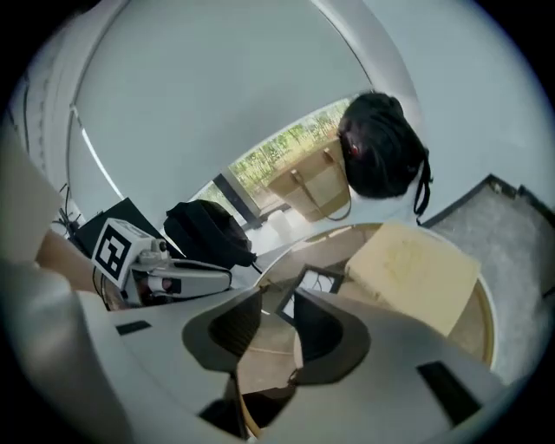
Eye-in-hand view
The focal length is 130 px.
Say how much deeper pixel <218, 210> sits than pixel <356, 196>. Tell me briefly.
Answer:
86 mm.
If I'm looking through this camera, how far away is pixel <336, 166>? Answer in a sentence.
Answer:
The camera is 447 mm from pixel <336, 166>.
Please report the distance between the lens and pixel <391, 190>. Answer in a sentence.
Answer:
The camera is 368 mm from pixel <391, 190>.
